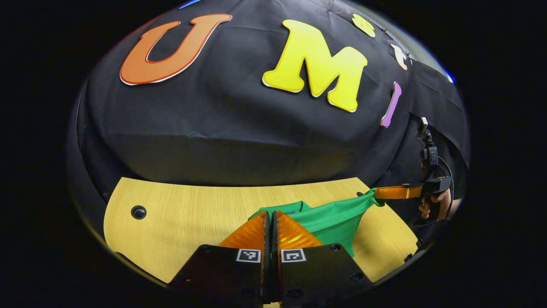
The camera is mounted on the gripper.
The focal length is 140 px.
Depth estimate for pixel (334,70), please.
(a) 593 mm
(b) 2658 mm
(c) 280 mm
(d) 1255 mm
c
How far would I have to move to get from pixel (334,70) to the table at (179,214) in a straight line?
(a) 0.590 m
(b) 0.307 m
a
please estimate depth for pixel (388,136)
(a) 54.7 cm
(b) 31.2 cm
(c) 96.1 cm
a
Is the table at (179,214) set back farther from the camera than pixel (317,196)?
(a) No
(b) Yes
a
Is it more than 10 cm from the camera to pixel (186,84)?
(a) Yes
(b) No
a
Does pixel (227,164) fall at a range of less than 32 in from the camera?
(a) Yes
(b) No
a
